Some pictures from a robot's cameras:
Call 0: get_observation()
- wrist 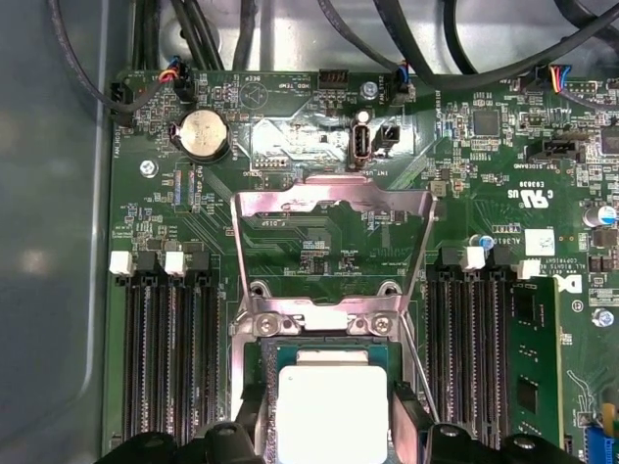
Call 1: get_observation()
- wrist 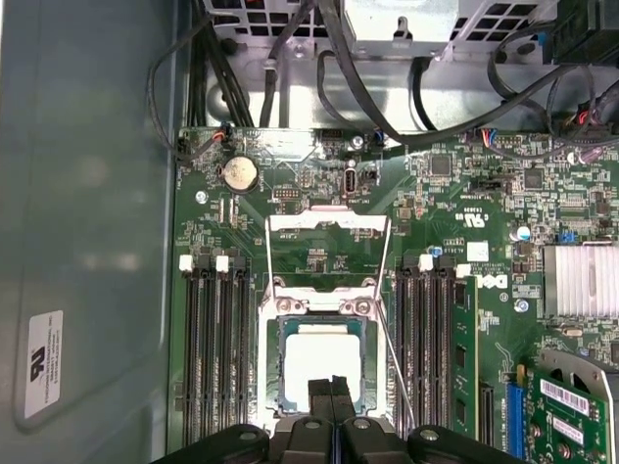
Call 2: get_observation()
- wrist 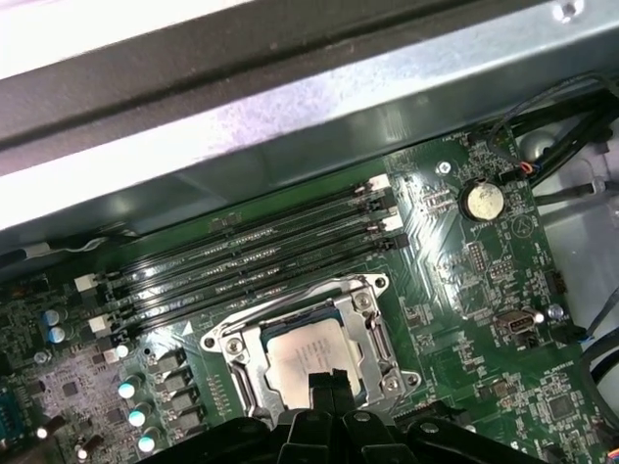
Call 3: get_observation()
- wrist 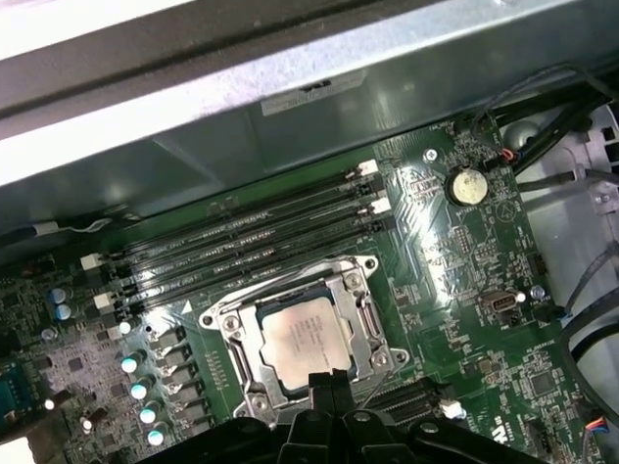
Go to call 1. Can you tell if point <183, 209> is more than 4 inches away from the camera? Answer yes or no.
yes
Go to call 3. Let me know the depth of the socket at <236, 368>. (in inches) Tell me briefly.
Estimated at 8.2 inches.
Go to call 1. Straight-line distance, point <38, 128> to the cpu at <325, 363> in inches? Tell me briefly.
I get 6.9 inches.
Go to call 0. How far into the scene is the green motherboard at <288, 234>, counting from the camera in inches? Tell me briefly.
Its depth is about 6.5 inches.
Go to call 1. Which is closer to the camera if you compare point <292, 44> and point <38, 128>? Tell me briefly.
It looks like point <38, 128> is nearer.
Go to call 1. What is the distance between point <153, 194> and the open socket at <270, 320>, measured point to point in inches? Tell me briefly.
3.8 inches
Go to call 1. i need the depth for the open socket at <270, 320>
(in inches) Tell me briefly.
The depth is 9.1 inches.
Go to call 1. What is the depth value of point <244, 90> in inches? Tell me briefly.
The camera is 10.2 inches from point <244, 90>.
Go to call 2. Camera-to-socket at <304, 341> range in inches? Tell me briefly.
It's about 7.7 inches away.
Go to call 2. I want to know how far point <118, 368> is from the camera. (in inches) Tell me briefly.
7.8 inches, roughly.
